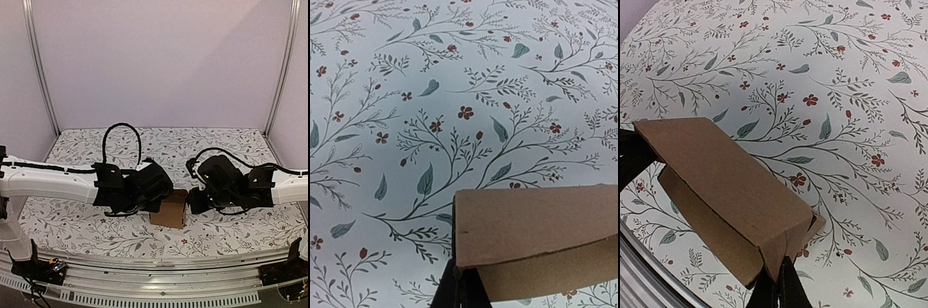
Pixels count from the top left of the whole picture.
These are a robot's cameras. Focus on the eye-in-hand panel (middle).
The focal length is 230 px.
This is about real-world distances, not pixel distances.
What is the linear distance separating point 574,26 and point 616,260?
348 mm

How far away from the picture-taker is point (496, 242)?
3.23 inches

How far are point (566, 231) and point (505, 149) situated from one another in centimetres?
15.7

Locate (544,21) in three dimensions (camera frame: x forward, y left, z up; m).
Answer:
(0.304, -0.126, 0.205)

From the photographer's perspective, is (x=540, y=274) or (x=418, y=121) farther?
(x=418, y=121)

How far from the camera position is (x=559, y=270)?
118 mm

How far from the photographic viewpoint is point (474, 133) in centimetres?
24.2

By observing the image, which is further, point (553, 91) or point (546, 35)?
point (546, 35)

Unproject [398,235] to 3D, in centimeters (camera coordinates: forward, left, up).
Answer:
(20.8, 6.3, -7.9)

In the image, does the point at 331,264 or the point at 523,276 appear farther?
the point at 331,264

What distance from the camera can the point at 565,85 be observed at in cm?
27.1

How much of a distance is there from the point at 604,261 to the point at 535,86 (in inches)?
8.30

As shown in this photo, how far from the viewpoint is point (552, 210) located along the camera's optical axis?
105mm

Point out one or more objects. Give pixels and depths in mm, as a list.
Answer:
- floral tabletop (381, 92): 247 mm

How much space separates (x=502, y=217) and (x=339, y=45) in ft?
1.000

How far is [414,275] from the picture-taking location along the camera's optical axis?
0.198 metres

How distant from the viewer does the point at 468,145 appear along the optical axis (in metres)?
0.238

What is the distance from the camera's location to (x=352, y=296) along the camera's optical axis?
0.605ft
